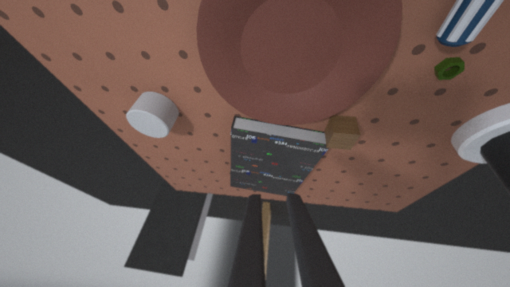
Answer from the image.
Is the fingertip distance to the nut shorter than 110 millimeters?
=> No.
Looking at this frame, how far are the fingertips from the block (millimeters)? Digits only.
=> 146
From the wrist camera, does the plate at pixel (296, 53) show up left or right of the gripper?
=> right
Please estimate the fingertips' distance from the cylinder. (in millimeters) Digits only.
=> 184
